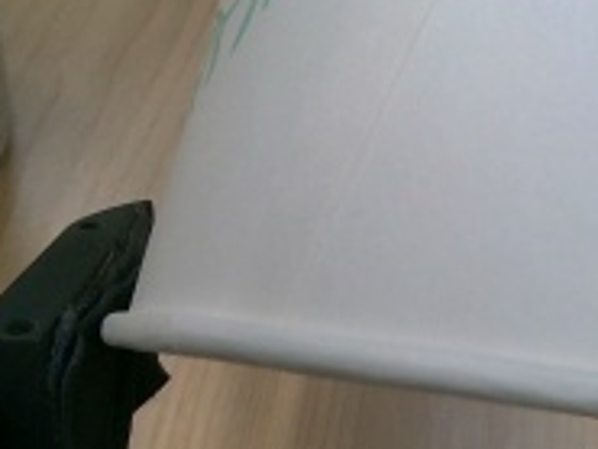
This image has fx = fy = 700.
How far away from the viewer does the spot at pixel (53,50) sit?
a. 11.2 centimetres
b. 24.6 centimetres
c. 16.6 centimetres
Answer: b.
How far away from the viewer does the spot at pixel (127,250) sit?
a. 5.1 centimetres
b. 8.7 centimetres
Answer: b.
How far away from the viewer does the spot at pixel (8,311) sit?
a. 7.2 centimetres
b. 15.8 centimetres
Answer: a.
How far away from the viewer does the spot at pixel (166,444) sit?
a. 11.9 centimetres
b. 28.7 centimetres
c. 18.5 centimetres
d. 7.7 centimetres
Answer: c.
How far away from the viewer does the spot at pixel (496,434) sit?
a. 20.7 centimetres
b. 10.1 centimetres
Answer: a.
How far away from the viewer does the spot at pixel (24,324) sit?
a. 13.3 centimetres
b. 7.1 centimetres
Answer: b.
